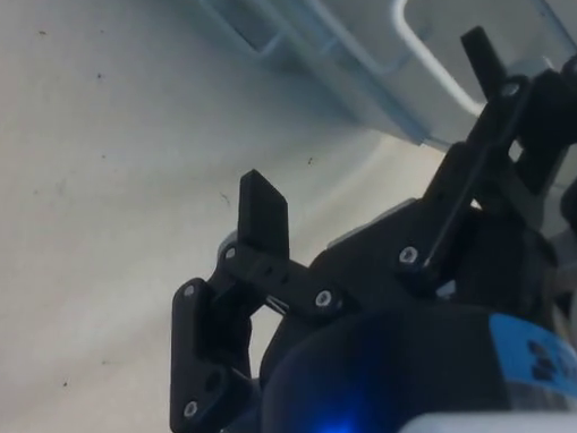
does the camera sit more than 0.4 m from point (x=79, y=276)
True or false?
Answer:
True
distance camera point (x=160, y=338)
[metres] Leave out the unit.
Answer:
0.584
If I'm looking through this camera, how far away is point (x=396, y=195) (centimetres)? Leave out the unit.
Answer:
63.4
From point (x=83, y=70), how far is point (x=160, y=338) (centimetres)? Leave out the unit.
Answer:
23.0
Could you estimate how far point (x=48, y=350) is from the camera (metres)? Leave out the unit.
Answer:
0.547
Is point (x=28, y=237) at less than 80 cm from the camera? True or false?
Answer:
True
